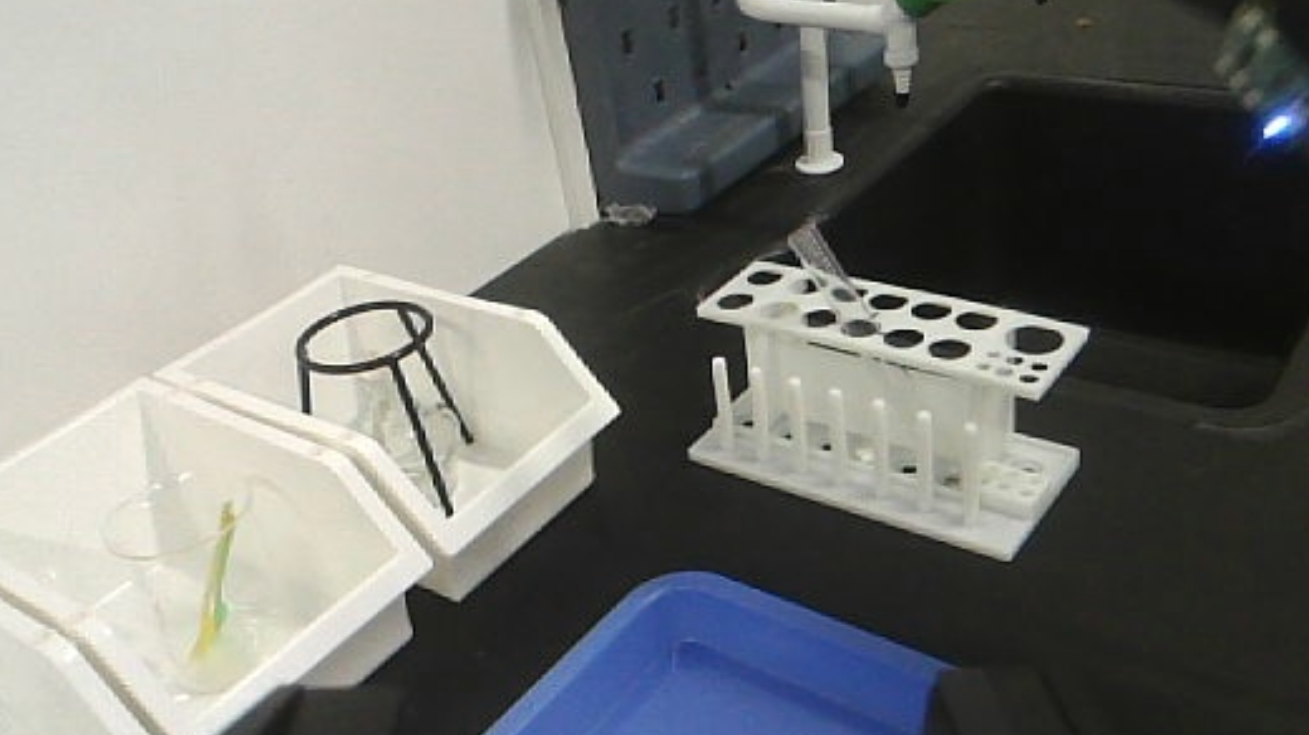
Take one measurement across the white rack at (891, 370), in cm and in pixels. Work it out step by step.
True size ≈ 13.7 cm
Edges: (858, 512), (911, 289)
Size in pixels = sqrt((911 - 858)^2 + (512 - 289)^2) = 229 px
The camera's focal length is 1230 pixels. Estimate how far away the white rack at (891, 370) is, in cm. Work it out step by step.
Distance = focal length * true size / size in pixels = 1230 * 13.7 / 229 = 73.6 cm
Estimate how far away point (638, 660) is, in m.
0.637
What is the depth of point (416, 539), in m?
0.666
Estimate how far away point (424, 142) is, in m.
0.958
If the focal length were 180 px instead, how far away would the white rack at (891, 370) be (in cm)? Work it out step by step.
Distance = focal length * true size / size in pixels = 180 * 13.7 / 229 = 10.8 cm
